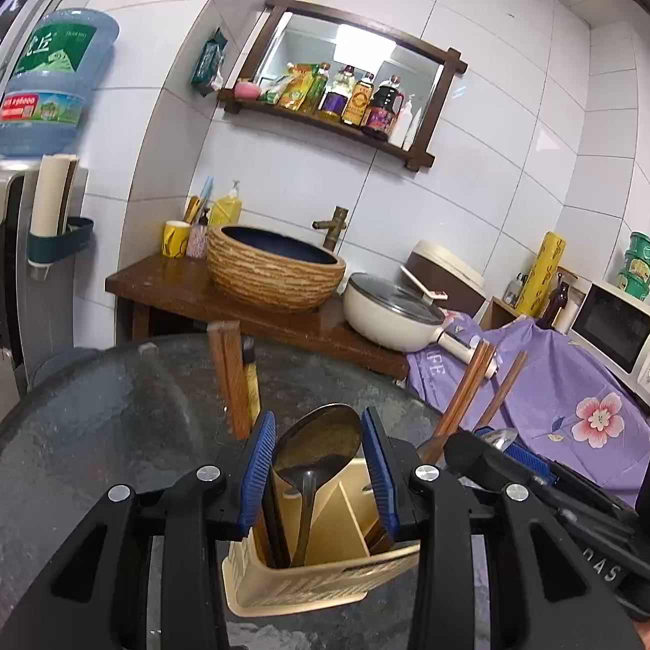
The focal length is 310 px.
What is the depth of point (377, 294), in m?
0.748
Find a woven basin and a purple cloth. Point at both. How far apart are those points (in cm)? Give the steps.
Woven basin: pixel (271, 269), depth ~ 66.6 cm
Purple cloth: pixel (560, 380), depth ~ 71.2 cm
Gap across the image ~ 88.2 cm
Depth gap = 71.2 - 66.6 = 4.6 cm
Total distance = sqrt(gap across the image**2 + depth gap**2) = sqrt(88.2**2 + 4.6**2) = 88.3 cm
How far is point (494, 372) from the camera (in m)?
0.680
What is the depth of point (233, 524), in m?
0.065
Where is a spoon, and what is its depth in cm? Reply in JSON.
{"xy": [321, 443], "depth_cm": 11.9}
